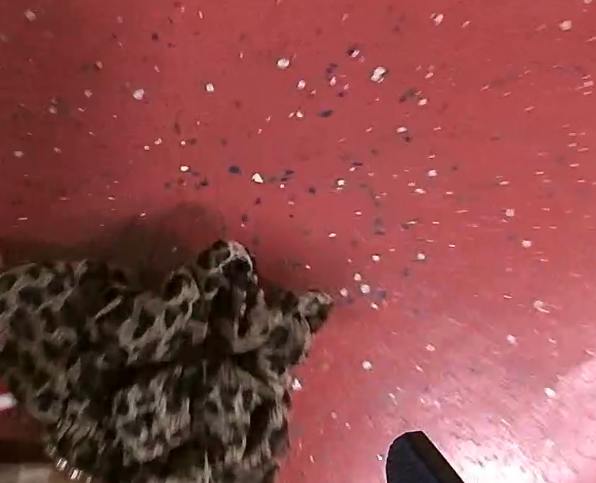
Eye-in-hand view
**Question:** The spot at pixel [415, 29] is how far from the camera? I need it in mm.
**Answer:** 165

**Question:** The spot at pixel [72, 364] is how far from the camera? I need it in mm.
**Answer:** 124

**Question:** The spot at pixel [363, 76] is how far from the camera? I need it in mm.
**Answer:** 163

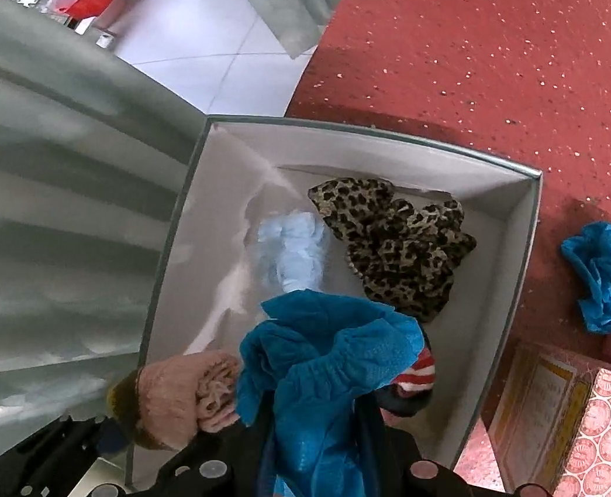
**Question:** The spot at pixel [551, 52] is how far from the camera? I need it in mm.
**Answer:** 232

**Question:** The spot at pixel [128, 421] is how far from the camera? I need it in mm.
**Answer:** 149

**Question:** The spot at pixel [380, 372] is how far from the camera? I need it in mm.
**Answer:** 99

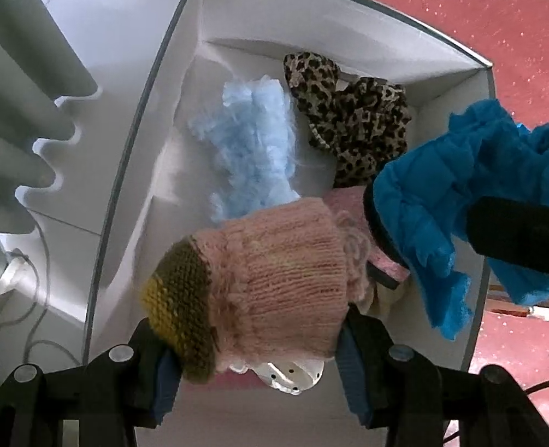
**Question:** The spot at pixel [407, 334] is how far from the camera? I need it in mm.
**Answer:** 223

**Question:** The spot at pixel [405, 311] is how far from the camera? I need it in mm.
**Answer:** 233

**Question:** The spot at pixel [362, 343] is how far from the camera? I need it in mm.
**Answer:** 85

